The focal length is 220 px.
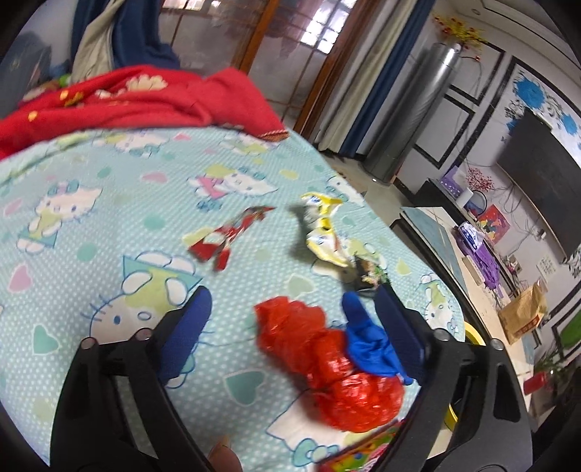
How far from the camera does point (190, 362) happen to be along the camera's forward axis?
0.13 m

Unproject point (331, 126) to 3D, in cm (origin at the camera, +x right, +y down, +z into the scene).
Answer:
(38.4, -98.3, 191.6)

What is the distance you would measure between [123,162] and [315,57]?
2.01 m

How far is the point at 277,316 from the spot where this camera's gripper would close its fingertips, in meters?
0.05

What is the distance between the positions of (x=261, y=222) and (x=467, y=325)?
52.8cm

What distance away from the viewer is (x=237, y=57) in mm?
1274

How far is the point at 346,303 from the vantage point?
0.17 metres

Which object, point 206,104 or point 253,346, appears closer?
point 253,346

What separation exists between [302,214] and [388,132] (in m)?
2.28

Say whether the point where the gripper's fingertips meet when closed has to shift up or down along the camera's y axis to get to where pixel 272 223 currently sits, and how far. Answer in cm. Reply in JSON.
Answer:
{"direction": "up", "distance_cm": 4.4}

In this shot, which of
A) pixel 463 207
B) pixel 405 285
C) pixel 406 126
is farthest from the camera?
pixel 406 126

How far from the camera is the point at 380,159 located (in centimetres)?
219.8

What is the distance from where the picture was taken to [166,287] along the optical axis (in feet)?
0.52

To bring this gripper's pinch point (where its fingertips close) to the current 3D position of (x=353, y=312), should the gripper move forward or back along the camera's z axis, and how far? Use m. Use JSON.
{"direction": "forward", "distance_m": 0.028}

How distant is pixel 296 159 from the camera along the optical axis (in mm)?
436

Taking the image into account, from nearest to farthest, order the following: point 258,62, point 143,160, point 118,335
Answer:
1. point 118,335
2. point 143,160
3. point 258,62

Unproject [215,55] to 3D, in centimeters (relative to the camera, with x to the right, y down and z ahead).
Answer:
(-55.0, -128.9, 119.9)

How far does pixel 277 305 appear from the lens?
0.18m

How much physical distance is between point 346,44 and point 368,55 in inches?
8.96

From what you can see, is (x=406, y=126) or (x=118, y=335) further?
(x=406, y=126)

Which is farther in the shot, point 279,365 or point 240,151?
point 240,151

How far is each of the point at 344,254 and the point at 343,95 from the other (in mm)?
2014

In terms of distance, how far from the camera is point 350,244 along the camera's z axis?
1.009ft

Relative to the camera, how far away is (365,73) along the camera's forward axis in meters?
1.52

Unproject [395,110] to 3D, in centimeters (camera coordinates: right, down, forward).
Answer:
(112.9, -129.6, 194.8)

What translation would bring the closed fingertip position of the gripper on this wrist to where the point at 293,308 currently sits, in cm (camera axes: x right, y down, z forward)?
(0.3, 3.0, 5.0)

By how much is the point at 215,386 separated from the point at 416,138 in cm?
257.5
